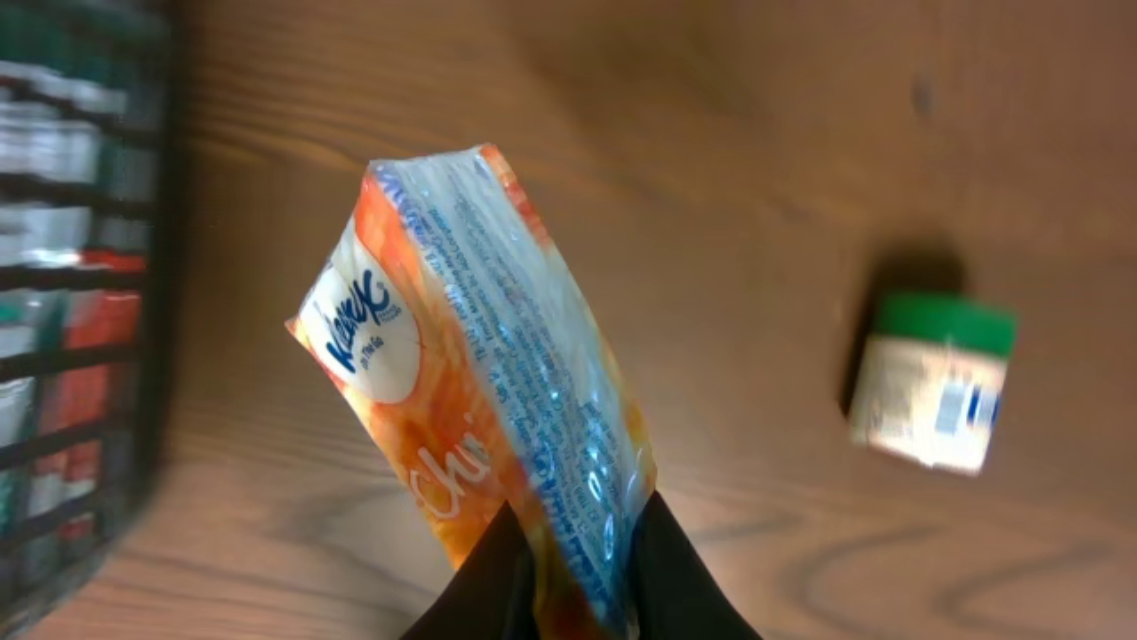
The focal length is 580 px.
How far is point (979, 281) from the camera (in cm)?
34.7
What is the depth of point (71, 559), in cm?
29.5
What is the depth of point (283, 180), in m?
0.342
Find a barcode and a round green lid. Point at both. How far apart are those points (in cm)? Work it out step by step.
Barcode: at (953, 400), depth ≈ 28.2 cm
Round green lid: at (946, 320), depth ≈ 28.6 cm
Offset across the image ≈ 3.9 cm
Depth offset = 28.6 − 28.2 = 0.4 cm
Distance = √(offset across the image² + depth offset²) = √(3.9² + 0.4²) = 3.9 cm
